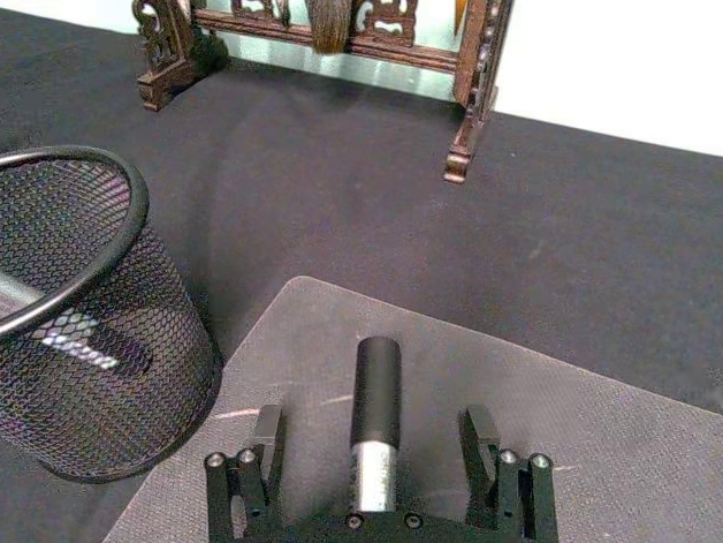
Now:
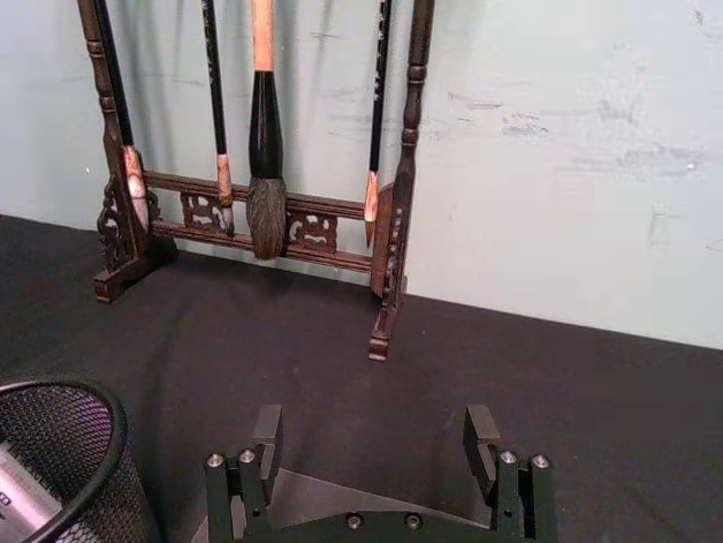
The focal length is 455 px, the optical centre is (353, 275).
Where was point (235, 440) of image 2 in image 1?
[289, 253]
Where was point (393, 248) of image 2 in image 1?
[489, 32]
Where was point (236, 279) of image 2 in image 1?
[294, 89]
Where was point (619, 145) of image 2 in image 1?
out of view
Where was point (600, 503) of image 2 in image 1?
[717, 354]
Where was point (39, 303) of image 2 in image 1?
[86, 109]
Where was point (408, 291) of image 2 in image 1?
[497, 108]
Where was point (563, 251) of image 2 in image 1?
out of view
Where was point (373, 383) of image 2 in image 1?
[447, 205]
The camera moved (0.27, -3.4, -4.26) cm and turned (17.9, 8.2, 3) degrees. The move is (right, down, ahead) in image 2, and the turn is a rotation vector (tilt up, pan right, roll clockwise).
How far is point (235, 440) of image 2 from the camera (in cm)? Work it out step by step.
In image 1: (289, 253)
Lens distortion: small
With the camera's turn undone = (289, 253) rotated by (-17.9, -8.2, -3) degrees = (219, 405)
Shift in y = 405 - 440 = -35 px
Pixels from centre = 405 - 275 = 130 px
Depth = (focal length × move down - pixels from centre × move ahead) / shift = (455 × (-3.4) - 130 × (-4.26)) / (-35) = (-1547 - (-553.8)) / (-35) = -993.2 / (-35) = 28.4 cm
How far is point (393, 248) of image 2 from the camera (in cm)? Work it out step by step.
In image 1: (489, 32)
Lens distortion: small
With the camera's turn undone = (489, 32) rotated by (-17.9, -8.2, -3) degrees = (402, 193)
Shift in y = 193 - 248 = -55 px
Pixels from centre = 193 - 275 = -82 px
Depth = (focal length × move down - pixels from centre × move ahead) / shift = (455 × (-3.4) - (-82) × (-4.26)) / (-55) = (-1547 - 349.32) / (-55) = -1896.32 / (-55) = 34.5 cm
